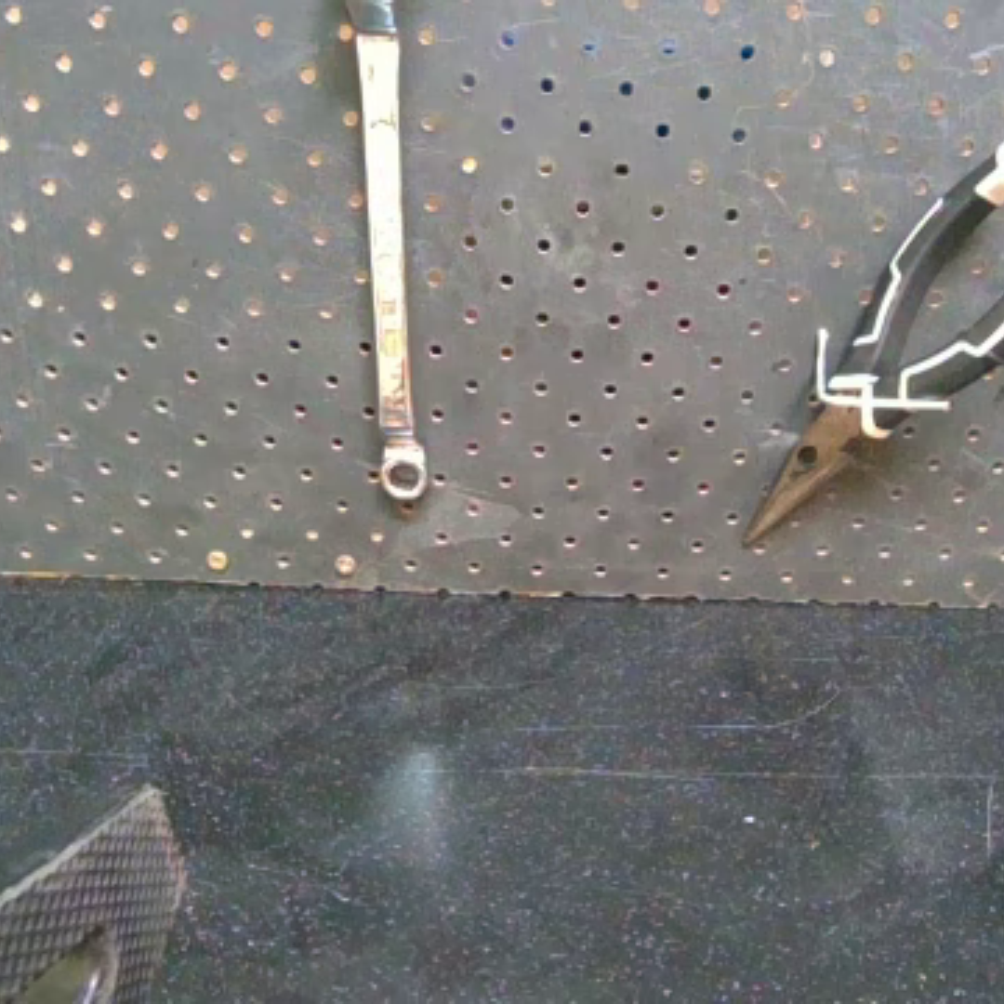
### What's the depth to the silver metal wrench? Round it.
0.35 m

